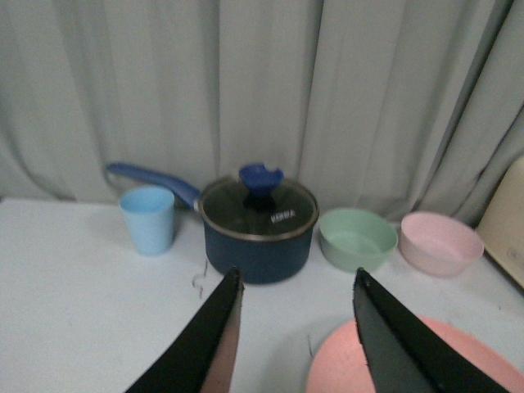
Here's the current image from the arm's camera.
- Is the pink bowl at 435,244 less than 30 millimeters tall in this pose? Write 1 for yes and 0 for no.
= 0
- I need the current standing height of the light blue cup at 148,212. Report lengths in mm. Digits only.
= 85
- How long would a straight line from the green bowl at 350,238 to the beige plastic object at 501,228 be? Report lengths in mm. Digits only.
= 229
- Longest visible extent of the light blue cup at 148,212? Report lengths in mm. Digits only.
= 102
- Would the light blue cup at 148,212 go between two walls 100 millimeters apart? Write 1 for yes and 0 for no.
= 1
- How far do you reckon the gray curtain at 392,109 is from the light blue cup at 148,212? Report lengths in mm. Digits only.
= 391
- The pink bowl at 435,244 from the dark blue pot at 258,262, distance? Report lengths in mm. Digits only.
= 324
